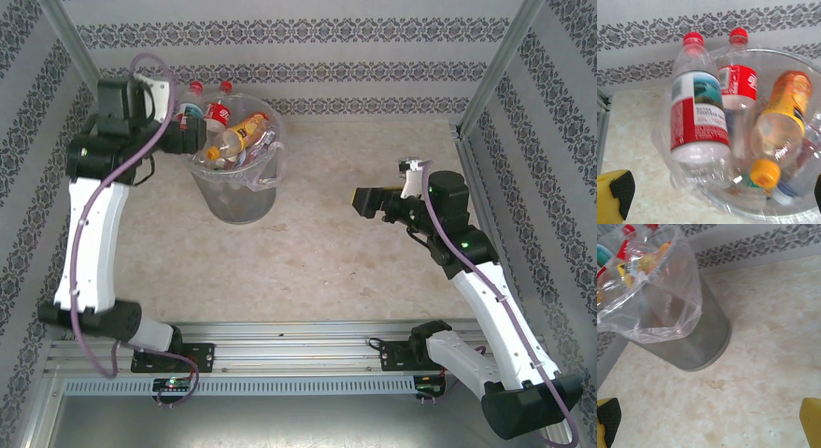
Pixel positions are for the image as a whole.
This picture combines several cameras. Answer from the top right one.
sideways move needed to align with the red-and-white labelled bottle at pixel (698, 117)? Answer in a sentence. The left-right offset of the red-and-white labelled bottle at pixel (698, 117) with respect to the end effector is 2.5 centimeters left.
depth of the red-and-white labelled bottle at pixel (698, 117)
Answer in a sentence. From the look of it, the red-and-white labelled bottle at pixel (698, 117) is 18.4 centimeters from the camera.
